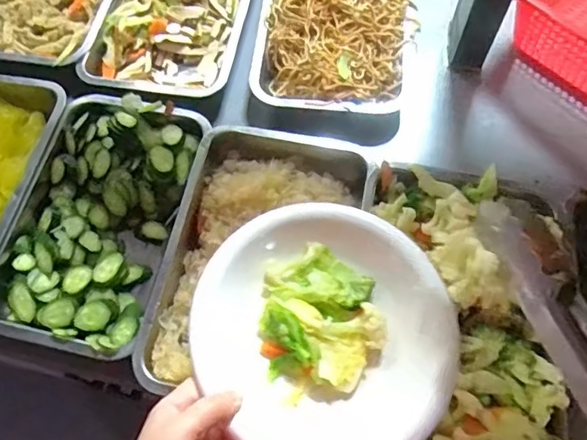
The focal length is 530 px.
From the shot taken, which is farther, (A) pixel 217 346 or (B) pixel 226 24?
(B) pixel 226 24

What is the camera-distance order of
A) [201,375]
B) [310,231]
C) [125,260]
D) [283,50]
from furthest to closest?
[283,50]
[125,260]
[310,231]
[201,375]

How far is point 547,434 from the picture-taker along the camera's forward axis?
0.499m

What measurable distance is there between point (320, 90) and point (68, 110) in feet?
1.030

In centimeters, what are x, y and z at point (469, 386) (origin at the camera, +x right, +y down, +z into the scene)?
(15.8, 14.9, 52.5)

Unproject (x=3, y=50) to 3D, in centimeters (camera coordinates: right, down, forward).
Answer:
(-40.0, -23.2, 68.5)

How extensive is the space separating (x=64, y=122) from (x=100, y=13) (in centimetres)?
17.5

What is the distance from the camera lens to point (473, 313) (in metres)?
0.549

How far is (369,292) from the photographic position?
482mm

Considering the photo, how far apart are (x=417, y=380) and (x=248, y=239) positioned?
17.8 centimetres

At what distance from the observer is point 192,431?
15.76 inches

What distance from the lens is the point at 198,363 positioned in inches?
17.51

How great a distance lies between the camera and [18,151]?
0.641 meters

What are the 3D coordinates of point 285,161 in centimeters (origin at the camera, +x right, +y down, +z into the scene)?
(-1.1, -7.0, 63.3)

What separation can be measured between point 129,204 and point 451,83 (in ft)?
1.431

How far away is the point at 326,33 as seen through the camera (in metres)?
0.655

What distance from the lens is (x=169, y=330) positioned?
551mm

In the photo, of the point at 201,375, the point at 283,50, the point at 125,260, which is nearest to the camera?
the point at 201,375

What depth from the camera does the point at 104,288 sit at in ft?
1.841

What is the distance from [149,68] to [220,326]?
39.5 cm

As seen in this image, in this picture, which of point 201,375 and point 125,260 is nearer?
point 201,375

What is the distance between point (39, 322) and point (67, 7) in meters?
0.433

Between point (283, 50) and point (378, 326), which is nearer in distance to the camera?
point (378, 326)
